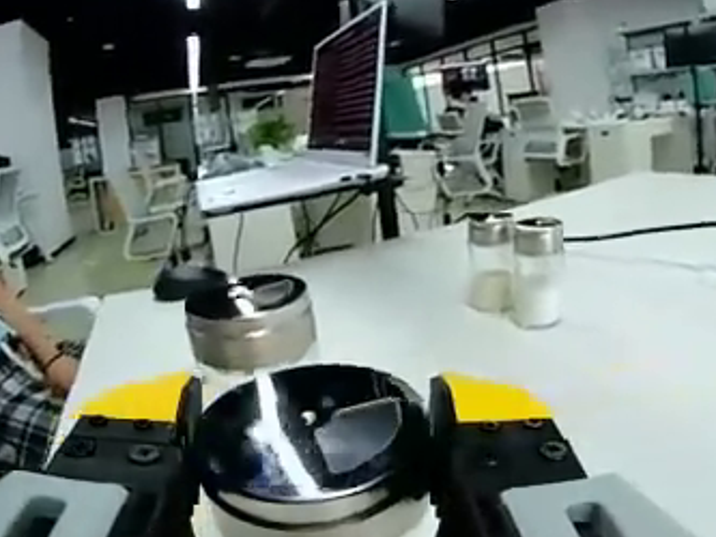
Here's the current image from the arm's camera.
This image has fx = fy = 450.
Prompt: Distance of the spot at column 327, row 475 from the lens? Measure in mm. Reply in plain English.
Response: The camera is 80 mm from the spot at column 327, row 475.

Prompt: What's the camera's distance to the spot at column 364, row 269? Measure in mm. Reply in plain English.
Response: The spot at column 364, row 269 sits about 600 mm away.

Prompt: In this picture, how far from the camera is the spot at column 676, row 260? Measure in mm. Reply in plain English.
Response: Its depth is about 433 mm.

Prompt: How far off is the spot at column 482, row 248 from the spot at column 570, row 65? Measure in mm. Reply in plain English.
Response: Somewhere around 5511 mm.

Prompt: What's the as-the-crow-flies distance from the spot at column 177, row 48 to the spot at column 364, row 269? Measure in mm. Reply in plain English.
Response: Approximately 5362 mm.

